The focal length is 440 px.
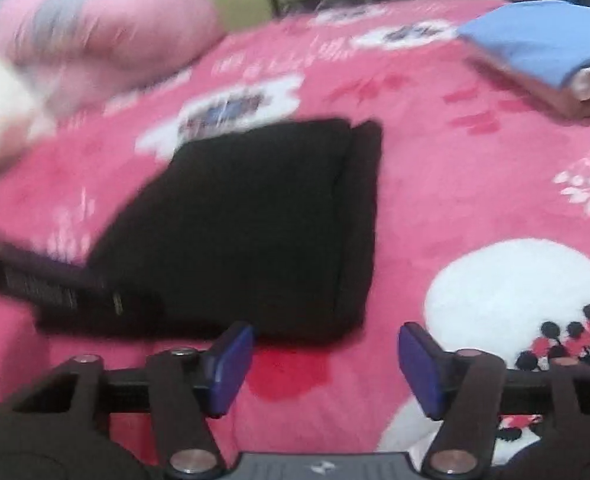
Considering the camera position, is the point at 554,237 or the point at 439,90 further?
the point at 439,90

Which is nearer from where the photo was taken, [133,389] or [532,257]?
[133,389]

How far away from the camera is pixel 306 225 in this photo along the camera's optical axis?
283 millimetres

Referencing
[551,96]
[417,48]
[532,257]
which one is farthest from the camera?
[417,48]

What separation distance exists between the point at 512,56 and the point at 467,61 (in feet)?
0.57

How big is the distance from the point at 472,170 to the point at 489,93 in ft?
0.70

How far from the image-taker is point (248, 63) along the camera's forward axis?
33.36 inches

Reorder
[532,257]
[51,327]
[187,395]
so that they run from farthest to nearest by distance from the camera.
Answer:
[51,327] → [532,257] → [187,395]

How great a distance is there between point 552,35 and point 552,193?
25.5cm

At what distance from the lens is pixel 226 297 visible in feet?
0.82

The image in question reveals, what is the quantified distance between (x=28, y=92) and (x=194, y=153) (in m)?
0.69

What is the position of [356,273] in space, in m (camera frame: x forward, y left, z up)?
(0.240, -0.033, -0.018)

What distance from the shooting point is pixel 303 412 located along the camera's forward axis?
0.20m

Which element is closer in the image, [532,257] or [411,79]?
[532,257]

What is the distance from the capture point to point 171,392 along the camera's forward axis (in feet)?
0.25

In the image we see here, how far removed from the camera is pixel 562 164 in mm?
301

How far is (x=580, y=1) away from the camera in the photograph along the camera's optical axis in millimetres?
2212

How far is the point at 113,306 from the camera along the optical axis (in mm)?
206

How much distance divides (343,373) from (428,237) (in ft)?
0.36

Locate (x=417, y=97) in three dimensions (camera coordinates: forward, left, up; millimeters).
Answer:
(503, -146, 173)

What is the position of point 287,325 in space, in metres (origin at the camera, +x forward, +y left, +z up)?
(0.222, 0.004, -0.043)

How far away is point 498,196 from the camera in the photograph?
28.7 cm

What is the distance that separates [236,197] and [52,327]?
170 mm
